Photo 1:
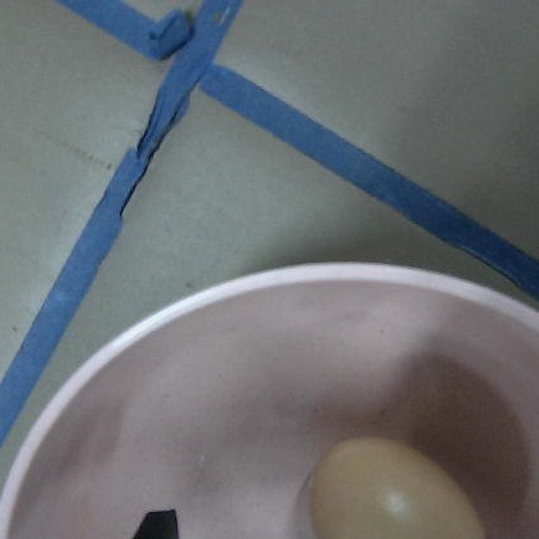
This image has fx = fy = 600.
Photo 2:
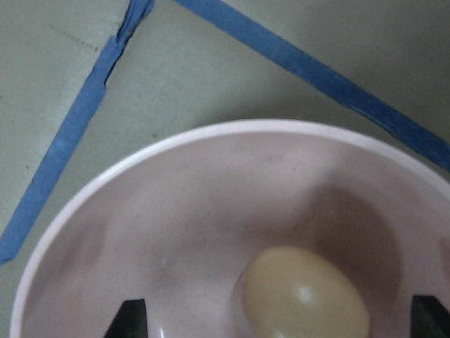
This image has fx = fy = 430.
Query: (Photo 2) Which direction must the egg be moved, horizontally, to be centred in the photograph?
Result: left
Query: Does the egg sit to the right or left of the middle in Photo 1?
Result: right
